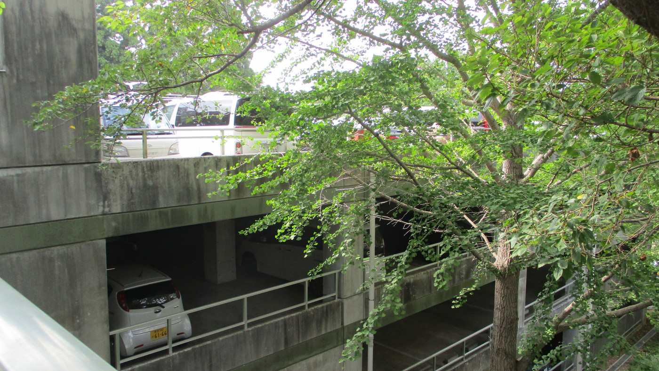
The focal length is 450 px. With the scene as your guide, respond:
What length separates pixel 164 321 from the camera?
784cm

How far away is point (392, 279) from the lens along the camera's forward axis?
7371 mm

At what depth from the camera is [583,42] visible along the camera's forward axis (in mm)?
3549

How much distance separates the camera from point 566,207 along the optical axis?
14.0 ft

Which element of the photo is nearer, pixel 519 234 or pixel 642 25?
pixel 642 25

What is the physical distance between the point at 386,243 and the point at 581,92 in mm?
14300

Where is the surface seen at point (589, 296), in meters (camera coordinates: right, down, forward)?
(4.20, 1.79, 7.23)

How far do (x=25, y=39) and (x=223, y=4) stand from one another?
2.69 m

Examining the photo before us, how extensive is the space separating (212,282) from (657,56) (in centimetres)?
1216

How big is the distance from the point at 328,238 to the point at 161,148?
4.58 metres

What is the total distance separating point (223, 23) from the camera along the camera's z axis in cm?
672

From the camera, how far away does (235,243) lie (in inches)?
555

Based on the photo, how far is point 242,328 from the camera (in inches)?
377

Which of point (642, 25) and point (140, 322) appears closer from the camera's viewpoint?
point (642, 25)

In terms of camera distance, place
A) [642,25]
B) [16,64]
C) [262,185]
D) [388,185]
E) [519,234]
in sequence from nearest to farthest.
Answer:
[642,25] < [519,234] < [16,64] < [262,185] < [388,185]

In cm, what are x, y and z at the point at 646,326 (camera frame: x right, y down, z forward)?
(1544, 687, 2184)

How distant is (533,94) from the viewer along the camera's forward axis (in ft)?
12.9

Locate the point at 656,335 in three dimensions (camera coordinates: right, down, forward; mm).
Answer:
(15184, 6952, 20797)

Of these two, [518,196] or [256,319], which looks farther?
[256,319]

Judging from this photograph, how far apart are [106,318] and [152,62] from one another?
3.83 meters

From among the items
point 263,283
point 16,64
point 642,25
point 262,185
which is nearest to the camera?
point 642,25

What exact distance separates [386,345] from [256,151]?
320 inches

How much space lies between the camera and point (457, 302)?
8.80 metres
